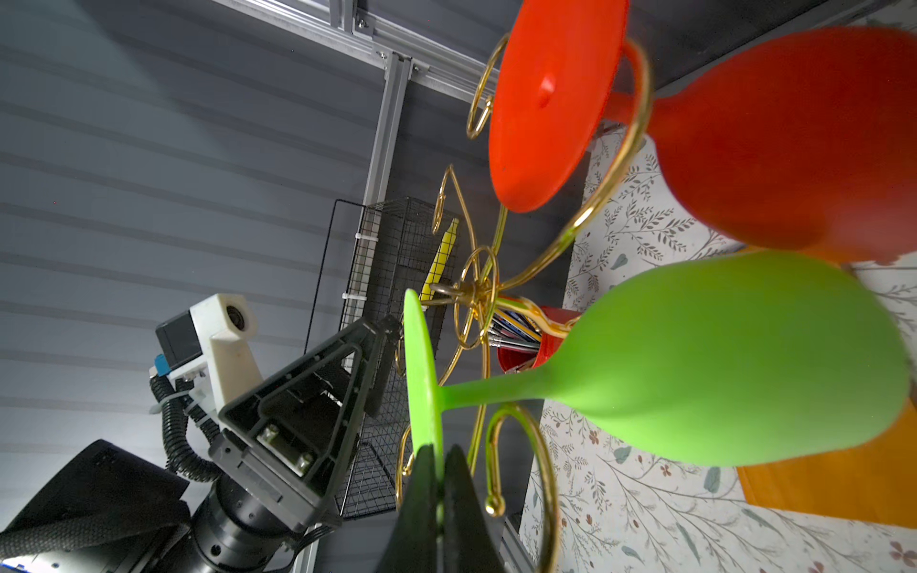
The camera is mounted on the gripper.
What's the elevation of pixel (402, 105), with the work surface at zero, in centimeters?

34.7

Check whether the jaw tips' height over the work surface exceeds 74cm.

Nope

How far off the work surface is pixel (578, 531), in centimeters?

0.0

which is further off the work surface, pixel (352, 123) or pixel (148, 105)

pixel (148, 105)

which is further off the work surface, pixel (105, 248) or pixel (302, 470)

pixel (105, 248)

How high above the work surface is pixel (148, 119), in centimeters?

67.4

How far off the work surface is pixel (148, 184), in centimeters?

66.1

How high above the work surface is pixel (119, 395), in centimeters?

65.2

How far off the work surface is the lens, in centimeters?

39.5

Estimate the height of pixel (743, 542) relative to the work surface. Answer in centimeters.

0.0

